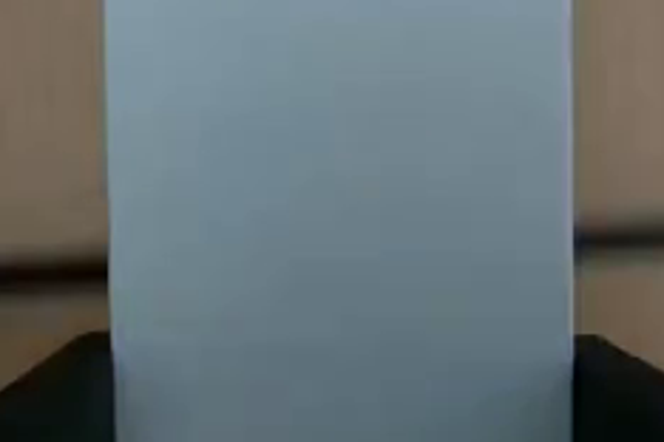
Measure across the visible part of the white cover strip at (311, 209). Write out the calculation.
Real size ≈ 5.0 cm
Edge pixels: (112, 209), (568, 209)
Size in pixels = 568 - 112 = 456 px
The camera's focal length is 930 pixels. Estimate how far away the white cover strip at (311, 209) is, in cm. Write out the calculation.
Distance = focal length · real size / size in pixels = 930 · 5.0 / 456 = 10.2 cm
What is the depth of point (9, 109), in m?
0.128
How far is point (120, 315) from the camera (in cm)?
10.2
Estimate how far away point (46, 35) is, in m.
0.129
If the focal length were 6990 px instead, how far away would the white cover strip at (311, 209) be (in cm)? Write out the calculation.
Distance = focal length · real size / size in pixels = 6990 · 5.0 / 456 = 76.6 cm
